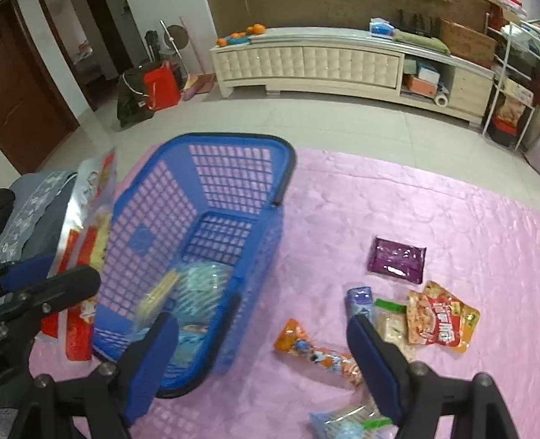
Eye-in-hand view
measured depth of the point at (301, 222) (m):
0.336
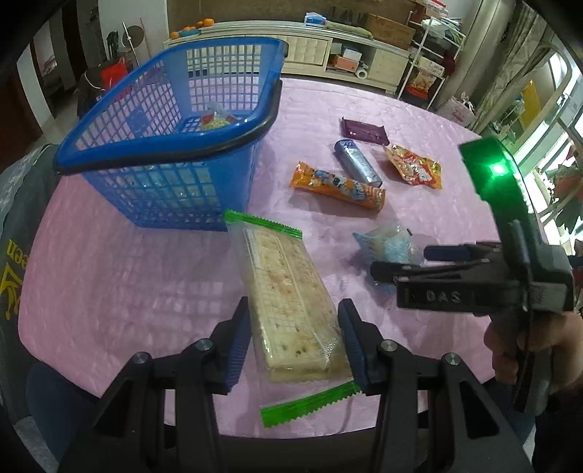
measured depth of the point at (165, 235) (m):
0.186
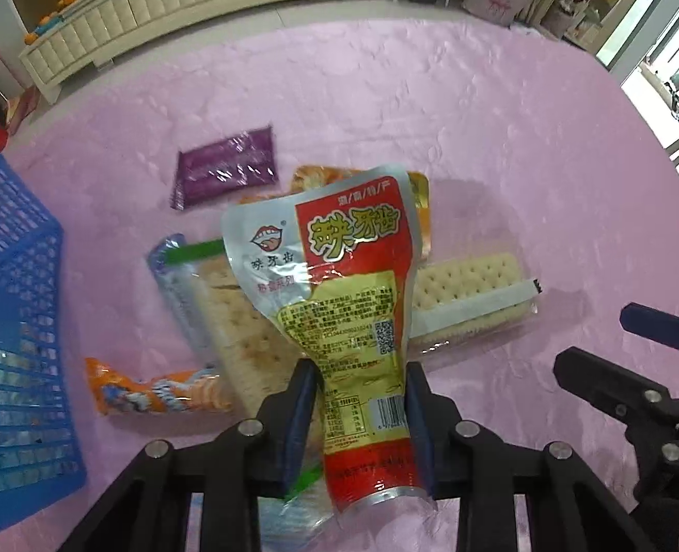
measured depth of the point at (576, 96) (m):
0.228
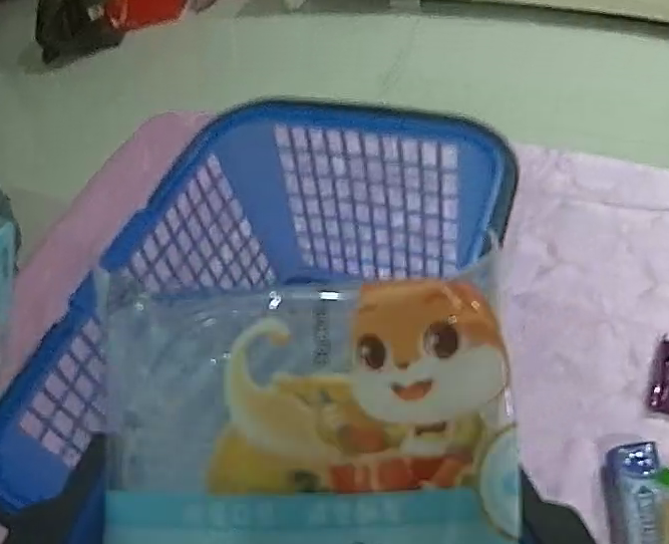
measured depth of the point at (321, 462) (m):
0.090
